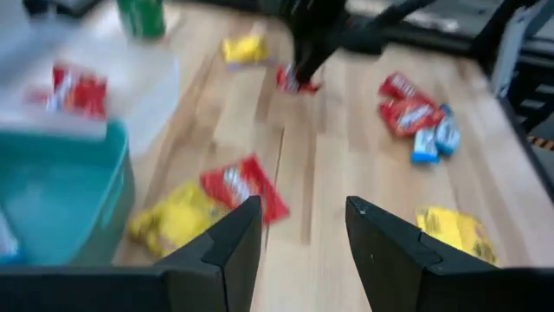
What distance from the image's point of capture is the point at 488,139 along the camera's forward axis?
1.389 ft

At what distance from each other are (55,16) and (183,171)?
13.91 inches

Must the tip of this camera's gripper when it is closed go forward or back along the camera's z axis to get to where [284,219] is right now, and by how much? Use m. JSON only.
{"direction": "forward", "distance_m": 0.188}

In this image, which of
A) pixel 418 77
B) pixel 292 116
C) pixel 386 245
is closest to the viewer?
pixel 386 245

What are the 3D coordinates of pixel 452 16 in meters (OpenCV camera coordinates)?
(0.401, -0.331, 0.644)

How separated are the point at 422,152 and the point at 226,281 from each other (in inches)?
14.37

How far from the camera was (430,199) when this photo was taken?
13.37 inches

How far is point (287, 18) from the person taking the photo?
1.128 feet

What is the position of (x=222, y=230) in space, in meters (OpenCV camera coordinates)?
(-0.015, 0.019, 0.076)

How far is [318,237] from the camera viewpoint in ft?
0.957

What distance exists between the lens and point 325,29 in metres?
0.319

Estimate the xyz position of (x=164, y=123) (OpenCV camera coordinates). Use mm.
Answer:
(-144, -44, 352)

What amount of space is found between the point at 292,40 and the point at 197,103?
15.2 centimetres

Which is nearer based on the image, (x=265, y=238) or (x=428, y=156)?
(x=265, y=238)

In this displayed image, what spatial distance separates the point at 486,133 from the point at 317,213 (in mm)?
321

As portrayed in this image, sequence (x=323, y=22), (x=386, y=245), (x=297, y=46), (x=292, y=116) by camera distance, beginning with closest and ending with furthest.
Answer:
(x=386, y=245), (x=323, y=22), (x=297, y=46), (x=292, y=116)

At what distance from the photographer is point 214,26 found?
19.79 inches

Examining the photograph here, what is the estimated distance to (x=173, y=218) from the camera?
0.262 meters

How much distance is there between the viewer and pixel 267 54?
45.9 cm

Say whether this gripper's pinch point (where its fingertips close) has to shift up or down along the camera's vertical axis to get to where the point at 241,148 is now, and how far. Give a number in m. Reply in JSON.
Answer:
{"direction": "up", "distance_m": 0.031}

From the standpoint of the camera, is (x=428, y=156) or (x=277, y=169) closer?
(x=277, y=169)

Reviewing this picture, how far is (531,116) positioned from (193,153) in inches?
29.20

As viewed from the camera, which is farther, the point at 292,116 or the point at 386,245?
the point at 292,116

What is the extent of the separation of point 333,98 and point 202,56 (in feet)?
0.717

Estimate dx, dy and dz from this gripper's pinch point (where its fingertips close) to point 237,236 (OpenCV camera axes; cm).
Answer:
(-2.1, 0.1, -3.7)

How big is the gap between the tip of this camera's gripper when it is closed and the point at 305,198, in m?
0.210

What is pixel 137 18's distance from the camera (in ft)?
1.353
